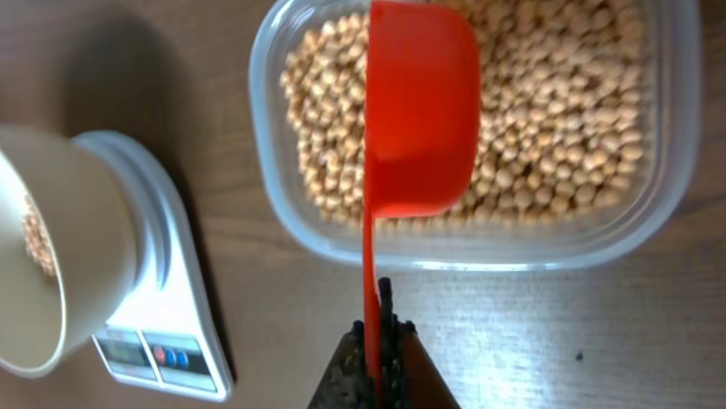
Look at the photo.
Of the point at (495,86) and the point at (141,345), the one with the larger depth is the point at (141,345).
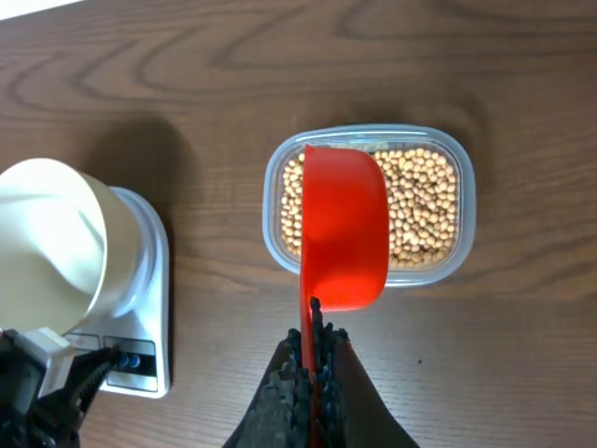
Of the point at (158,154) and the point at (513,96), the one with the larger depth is the point at (158,154).
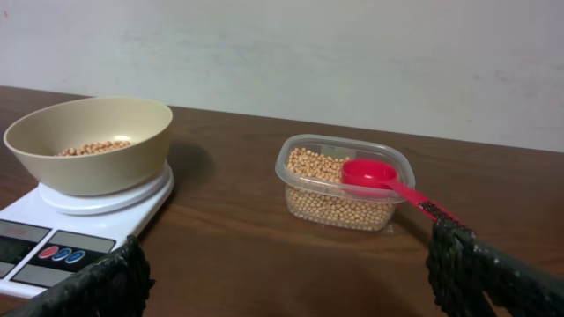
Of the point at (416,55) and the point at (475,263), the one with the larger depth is the point at (416,55).
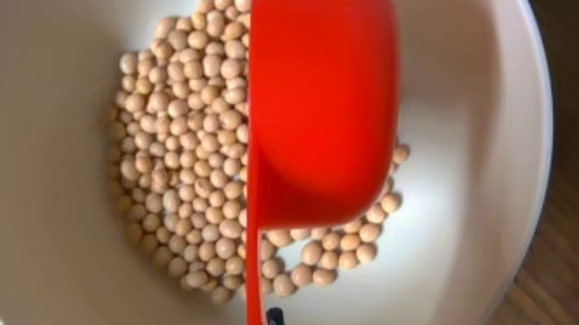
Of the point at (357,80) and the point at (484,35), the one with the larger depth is the point at (484,35).
